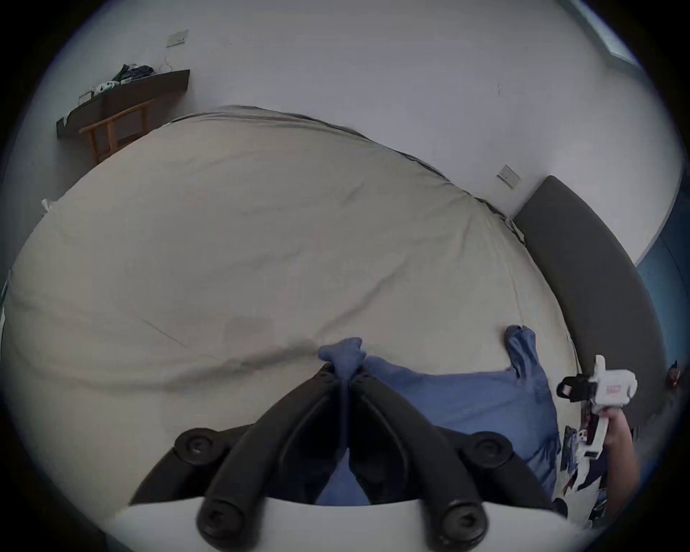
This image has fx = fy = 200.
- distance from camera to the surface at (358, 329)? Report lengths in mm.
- It's roughly 244 millimeters from the lens.
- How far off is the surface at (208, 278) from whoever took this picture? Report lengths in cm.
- Approximately 21 centimeters.
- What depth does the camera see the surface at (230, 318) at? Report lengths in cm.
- The depth is 20 centimeters.
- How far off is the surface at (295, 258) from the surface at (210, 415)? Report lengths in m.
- ~0.22 meters
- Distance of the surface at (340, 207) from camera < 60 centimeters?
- yep
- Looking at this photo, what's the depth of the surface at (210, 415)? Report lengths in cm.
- It's roughly 13 centimeters from the lens.
